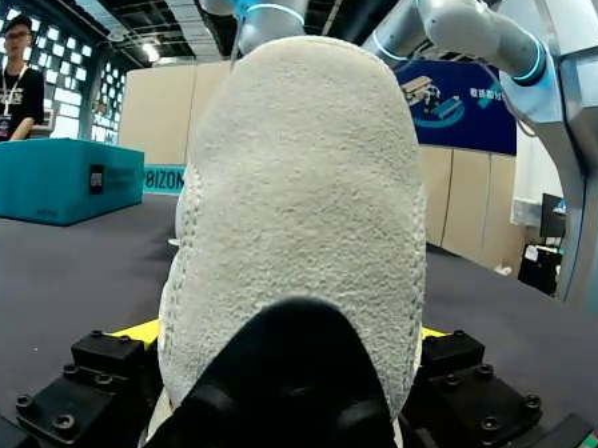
Q1. Please identify which of point <91, 84> and point <55, 116> is nearest the camera.
A1. point <55, 116>

Q2. Please identify which of point <227, 156> and point <419, 95> is nearest the camera.
A2. point <227, 156>

Q3. Please identify which of point <435, 200> and point <431, 108> is nearest the camera.
A3. point <431, 108>

Q4. If I drew a straight line from point <419, 95> to point <435, 200>, how long would it be in feet?
A4. roughly 3.1 ft

Q5. How far away from the viewer does point <455, 183> sit in feet?
A5. roughly 7.3 ft

